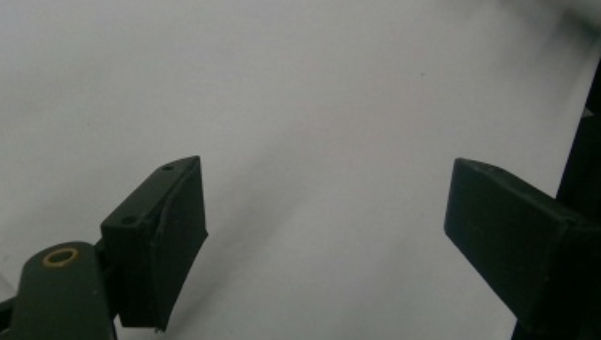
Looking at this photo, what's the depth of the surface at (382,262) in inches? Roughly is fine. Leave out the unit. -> 7
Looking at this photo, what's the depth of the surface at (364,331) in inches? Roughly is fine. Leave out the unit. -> 6
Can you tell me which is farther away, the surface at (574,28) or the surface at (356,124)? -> surface at (574,28)
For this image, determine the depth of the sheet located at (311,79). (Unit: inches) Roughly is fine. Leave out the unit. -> 8
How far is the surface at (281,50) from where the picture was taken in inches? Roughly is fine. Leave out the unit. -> 8
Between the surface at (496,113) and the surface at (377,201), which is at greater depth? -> surface at (496,113)
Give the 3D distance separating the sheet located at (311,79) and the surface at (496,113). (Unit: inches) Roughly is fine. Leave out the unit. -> 5
